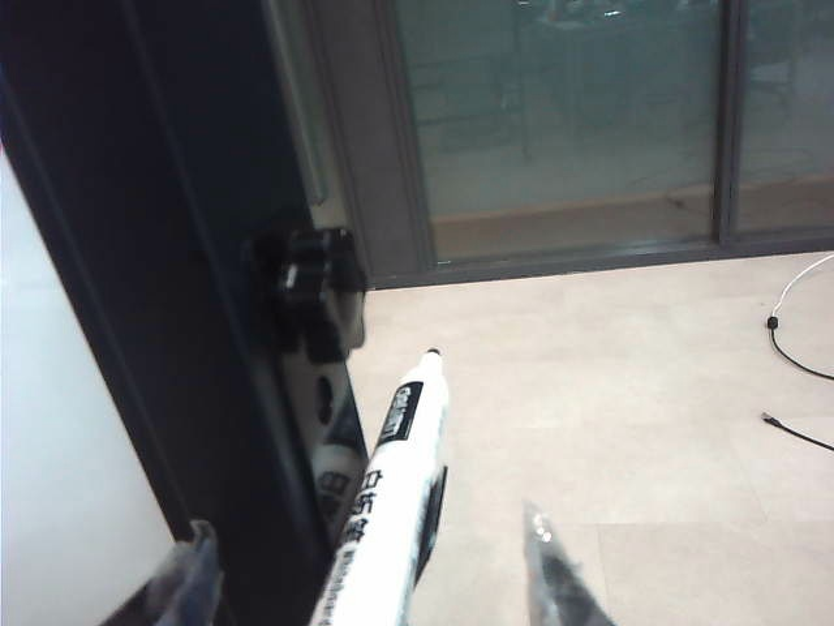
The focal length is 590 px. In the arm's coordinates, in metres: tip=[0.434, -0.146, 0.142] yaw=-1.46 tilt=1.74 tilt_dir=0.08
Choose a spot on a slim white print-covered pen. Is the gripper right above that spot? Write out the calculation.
Slim white print-covered pen: at (388, 523)
Where the gripper would land: (376, 573)
Error right in the image: about 0.001 m
Error up in the image: about 0.012 m
Image right, in the arm's axes = (cos(yaw), sin(yaw)) = (cos(-1.46), sin(-1.46)) = (0.111, -0.994)
Image up, in the arm's axes = (-sin(yaw), cos(yaw)) = (0.994, 0.111)
Move = error right * image right + error up * image up = 0.001 * (0.111, -0.994) + 0.012 * (0.994, 0.111) = (0.012, 0.000) m
Target = tip + move = (0.434, -0.146) + (0.012, 0.000) = (0.446, -0.146) m
Distance to move = sqrt(0.012^2 + 0.000^2) = 0.012 m
Lined up (within 0.02 m)? 0.012 < 0.02, so yes
